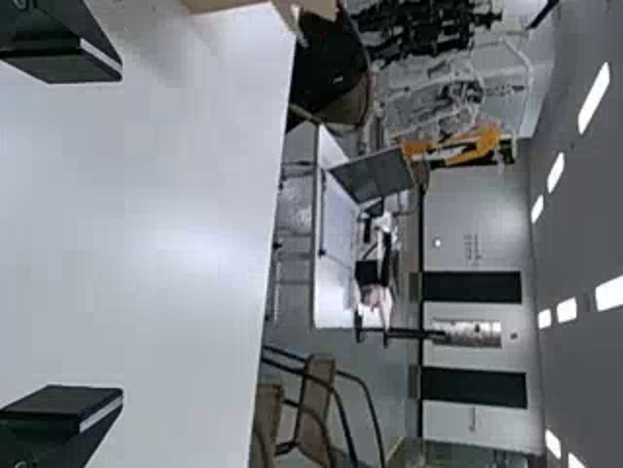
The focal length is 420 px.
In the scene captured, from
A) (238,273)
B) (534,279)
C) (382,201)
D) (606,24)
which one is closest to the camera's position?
(238,273)

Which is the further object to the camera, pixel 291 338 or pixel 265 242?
pixel 291 338

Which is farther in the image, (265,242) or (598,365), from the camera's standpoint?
(598,365)

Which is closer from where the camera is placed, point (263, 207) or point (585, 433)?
point (263, 207)

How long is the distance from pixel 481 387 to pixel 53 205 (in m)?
10.03

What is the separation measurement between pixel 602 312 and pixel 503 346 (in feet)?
13.93

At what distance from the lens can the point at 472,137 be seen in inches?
241.34

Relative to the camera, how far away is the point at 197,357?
0.47m

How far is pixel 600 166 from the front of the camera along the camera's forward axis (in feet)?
16.36

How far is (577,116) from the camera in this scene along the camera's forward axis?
19.220 feet

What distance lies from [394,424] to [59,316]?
25.782 ft

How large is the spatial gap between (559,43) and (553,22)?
0.37m

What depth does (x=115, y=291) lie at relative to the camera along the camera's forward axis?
1.185 feet

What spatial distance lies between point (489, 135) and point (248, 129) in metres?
6.17

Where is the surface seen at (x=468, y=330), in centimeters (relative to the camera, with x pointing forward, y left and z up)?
(930.1, -350.2, -215.2)

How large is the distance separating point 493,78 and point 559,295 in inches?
153.40

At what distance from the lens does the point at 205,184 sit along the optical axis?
490 mm

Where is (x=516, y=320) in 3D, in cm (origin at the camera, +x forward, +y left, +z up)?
(898.4, -445.6, -188.0)

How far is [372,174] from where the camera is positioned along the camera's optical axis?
1.33m

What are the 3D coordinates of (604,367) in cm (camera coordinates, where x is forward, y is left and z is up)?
(493.1, -352.8, -160.8)

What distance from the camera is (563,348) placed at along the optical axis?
6916 millimetres

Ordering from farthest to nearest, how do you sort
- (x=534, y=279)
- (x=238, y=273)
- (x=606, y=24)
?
(x=534, y=279)
(x=606, y=24)
(x=238, y=273)

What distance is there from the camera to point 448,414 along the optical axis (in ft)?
29.74
